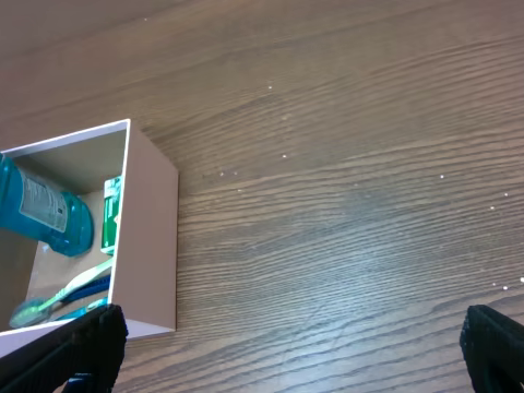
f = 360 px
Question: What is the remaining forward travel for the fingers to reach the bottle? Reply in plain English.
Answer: The bottle lies ahead of the gripper tips, along the gripper axis, by 20.8 cm.

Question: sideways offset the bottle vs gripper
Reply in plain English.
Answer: Relative to the jaws, the side-to-side position of the bottle is 25.3 cm left.

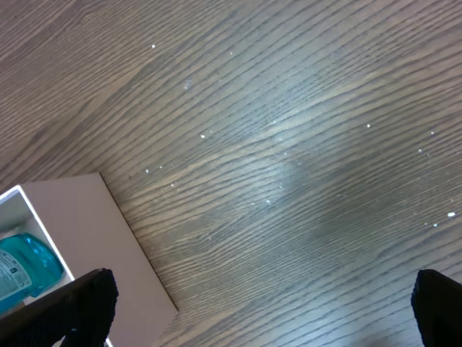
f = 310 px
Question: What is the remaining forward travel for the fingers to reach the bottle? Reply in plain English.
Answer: The bottle lies ahead of the gripper tips, along the gripper axis, by 18.1 cm.

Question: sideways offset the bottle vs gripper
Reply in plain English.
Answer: Relative to the jaws, the side-to-side position of the bottle is 26.5 cm left.

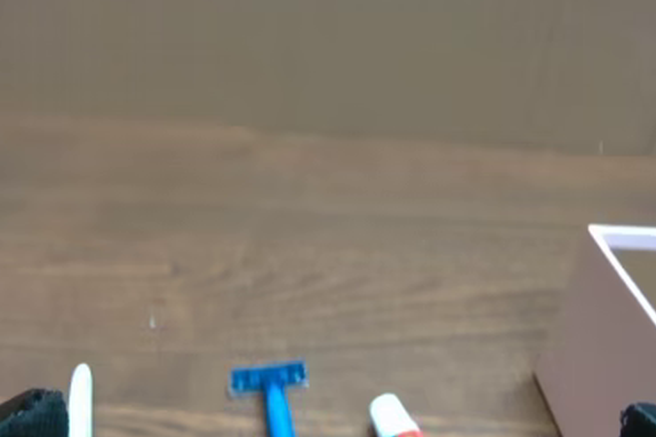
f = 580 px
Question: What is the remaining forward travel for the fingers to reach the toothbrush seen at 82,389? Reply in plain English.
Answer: The toothbrush seen at 82,389 lies ahead of the gripper tips, along the gripper axis, by 15.4 cm.

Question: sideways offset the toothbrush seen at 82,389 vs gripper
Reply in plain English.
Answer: Relative to the jaws, the side-to-side position of the toothbrush seen at 82,389 is 13.1 cm left.

